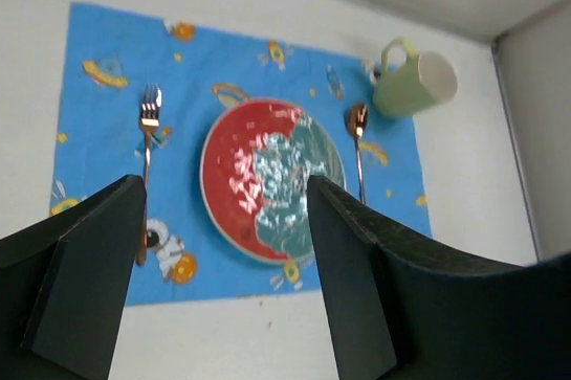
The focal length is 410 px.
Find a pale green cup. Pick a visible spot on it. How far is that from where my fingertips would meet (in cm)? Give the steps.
Where the fingertips would meet: pixel (222, 183), depth: about 14.9 cm
Pale green cup: pixel (422, 83), depth: about 56.9 cm
Ahead = object depth - fingertip depth = 56.9 - 14.9 = 42.0 cm
Right of the fingertips: about 26.3 cm
Down from the fingertips: about -9.4 cm
Total distance = sqrt(ahead^2 + right^2 + down^2) = sqrt(42.0^2 + 26.3^2 + (-9.4)^2) = 50.4 cm
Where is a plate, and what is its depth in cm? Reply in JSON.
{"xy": [264, 146], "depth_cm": 55.0}
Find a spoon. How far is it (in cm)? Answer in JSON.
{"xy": [357, 116], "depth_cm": 62.7}
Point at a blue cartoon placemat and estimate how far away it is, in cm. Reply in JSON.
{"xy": [206, 69], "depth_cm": 55.7}
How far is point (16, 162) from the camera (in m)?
0.428
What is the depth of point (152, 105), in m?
0.507
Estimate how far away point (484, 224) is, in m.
0.704
